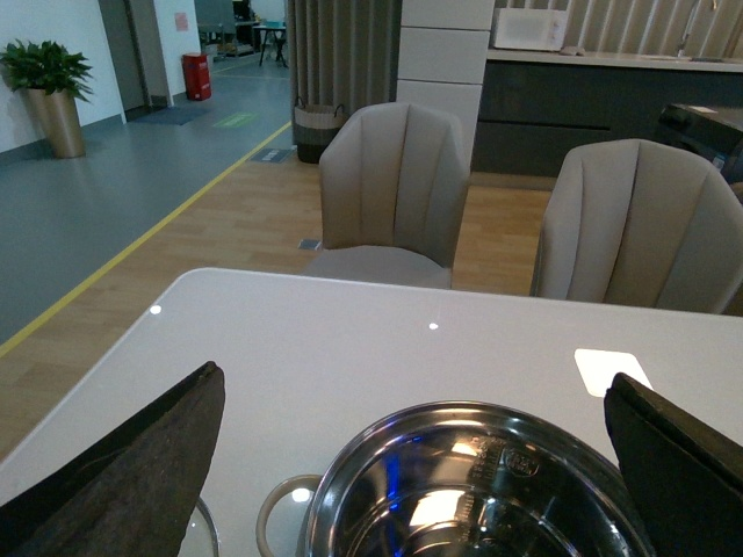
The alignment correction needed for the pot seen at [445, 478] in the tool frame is 5cm to the right and 26cm down.
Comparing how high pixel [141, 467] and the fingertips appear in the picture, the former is lower.
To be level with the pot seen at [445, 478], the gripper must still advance 17cm.
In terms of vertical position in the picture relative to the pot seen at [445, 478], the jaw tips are further up.
